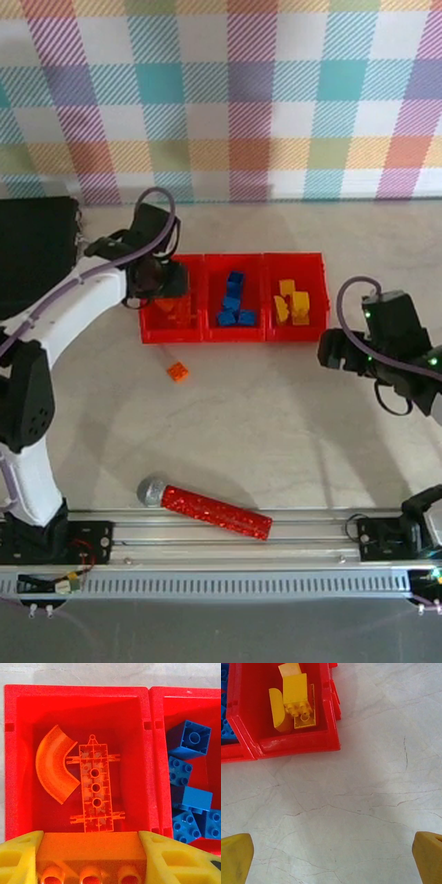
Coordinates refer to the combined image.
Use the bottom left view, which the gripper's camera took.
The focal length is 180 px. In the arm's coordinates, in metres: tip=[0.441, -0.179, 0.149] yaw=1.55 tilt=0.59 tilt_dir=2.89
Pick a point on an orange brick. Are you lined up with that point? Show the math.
Orange brick: at (91, 849)
Spot straight below the gripper: (91, 842)
Offset right in the image: about -0.003 m
Offset up in the image: about 0.003 m
Image right, in the arm's axes = (cos(yaw), sin(yaw)) = (cos(1.55), sin(1.55)) = (0.021, 1.000)
Image up, in the arm's axes = (-sin(yaw), cos(yaw)) = (-1.000, 0.021)
Move = offset right * image right + offset up * image up = -0.003 * (0.021, 1.000) + 0.003 * (-1.000, 0.021) = (-0.003, -0.003) m
Target = tip + move = (0.441, -0.179) + (-0.003, -0.003) = (0.438, -0.182) m
Distance to move = sqrt((-0.003)^2 + (-0.003)^2) = 0.004 m
Lined up (within 0.02 m)? 0.004 < 0.02, so yes
